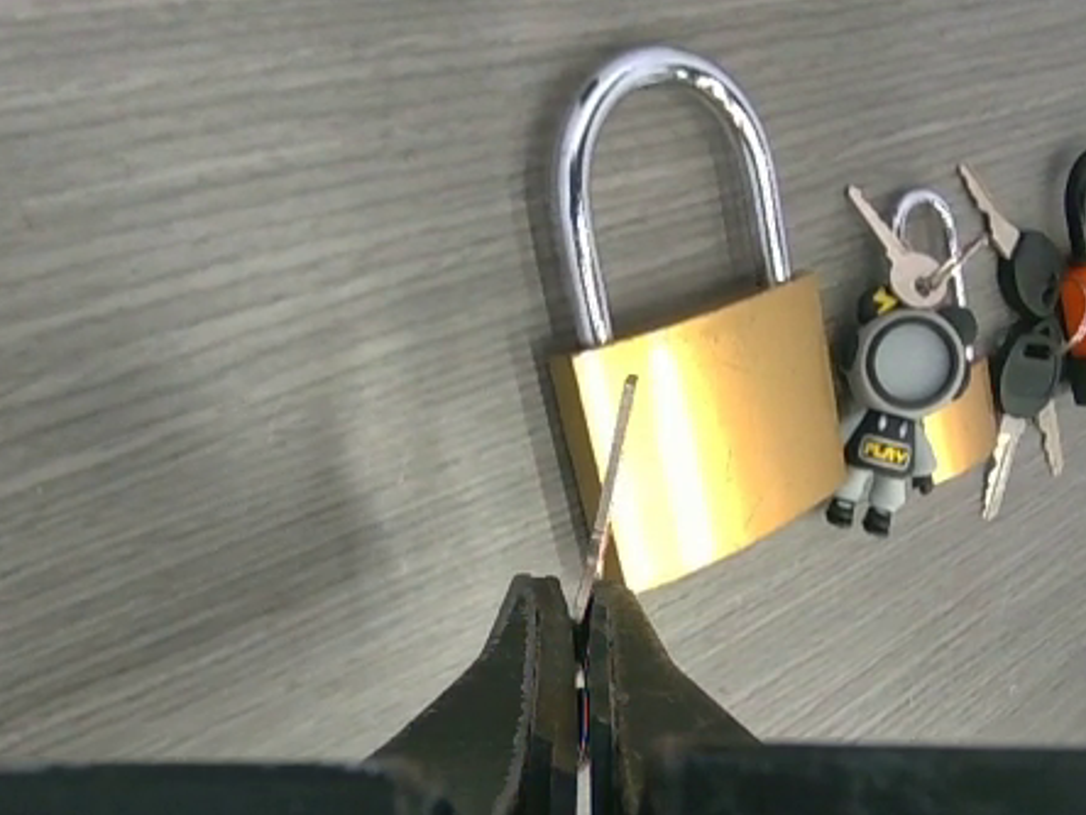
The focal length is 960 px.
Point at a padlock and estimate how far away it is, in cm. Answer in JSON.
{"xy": [732, 451], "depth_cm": 19.5}
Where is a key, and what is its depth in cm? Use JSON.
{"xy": [918, 285], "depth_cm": 22.4}
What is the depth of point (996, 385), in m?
0.269
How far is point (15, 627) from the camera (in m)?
0.141
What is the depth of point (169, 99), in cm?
14.2
